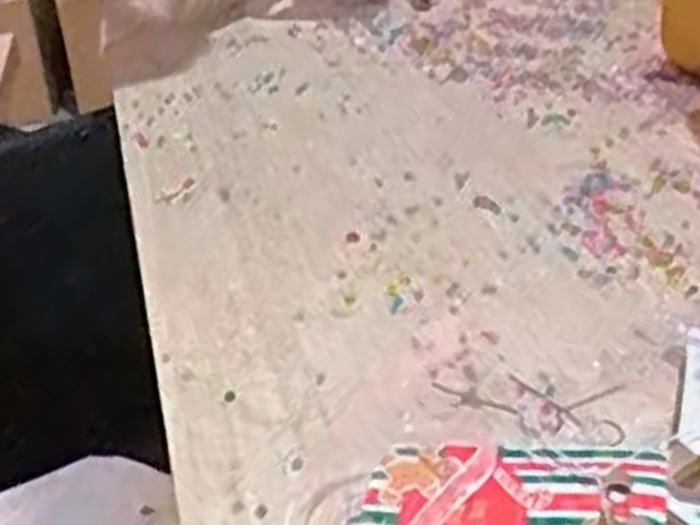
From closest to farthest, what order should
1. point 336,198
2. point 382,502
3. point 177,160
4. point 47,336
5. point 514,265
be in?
1. point 382,502
2. point 514,265
3. point 336,198
4. point 177,160
5. point 47,336

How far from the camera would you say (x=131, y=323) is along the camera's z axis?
0.530 metres

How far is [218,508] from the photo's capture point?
232 mm

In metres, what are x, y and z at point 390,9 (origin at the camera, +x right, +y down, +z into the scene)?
(0.019, -0.119, 0.501)

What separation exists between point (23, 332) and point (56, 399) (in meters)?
0.038

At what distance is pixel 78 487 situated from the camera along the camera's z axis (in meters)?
1.140

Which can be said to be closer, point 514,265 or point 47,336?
point 514,265

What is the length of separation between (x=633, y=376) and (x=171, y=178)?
0.176m

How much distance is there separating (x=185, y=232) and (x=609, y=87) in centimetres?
17.4

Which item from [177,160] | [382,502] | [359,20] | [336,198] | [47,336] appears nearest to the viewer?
[382,502]

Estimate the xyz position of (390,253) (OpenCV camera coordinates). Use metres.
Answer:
(0.012, -0.003, 0.315)

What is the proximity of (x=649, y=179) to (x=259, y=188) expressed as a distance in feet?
0.410

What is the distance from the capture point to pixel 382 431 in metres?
0.246

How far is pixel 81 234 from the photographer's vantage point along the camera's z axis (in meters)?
0.528

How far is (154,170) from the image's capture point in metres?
0.374

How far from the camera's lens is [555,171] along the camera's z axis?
350 mm

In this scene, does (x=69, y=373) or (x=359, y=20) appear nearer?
(x=359, y=20)

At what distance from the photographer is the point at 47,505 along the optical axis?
114.4cm

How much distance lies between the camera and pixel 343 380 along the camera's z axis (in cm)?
26.6

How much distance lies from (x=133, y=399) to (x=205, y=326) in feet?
0.852

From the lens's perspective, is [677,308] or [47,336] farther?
[47,336]

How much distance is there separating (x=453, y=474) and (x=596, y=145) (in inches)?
6.97

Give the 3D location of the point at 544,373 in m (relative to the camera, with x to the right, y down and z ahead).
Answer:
(0.047, 0.027, 0.264)
